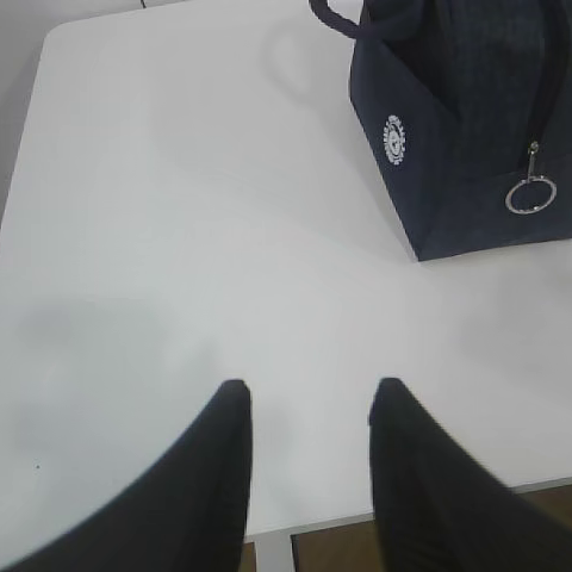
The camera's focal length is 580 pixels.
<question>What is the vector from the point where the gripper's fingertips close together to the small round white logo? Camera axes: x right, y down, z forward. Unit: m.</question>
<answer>(0.063, -0.132, 0.295)</answer>
